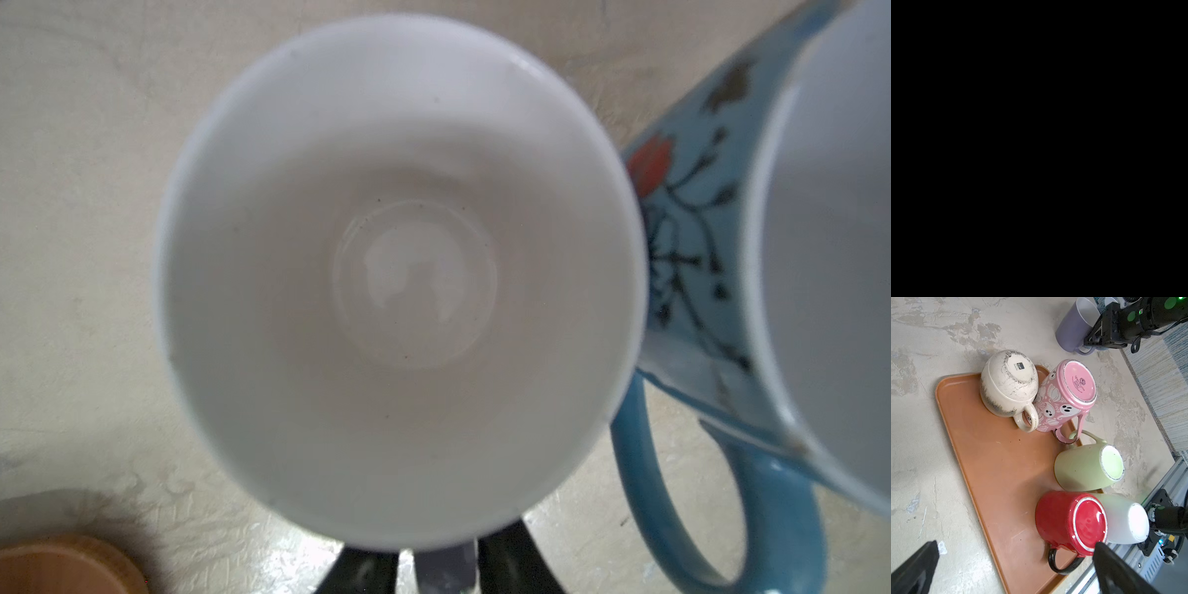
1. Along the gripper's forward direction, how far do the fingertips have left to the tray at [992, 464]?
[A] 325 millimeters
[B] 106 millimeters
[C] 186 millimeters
C
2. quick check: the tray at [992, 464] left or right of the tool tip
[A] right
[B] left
B
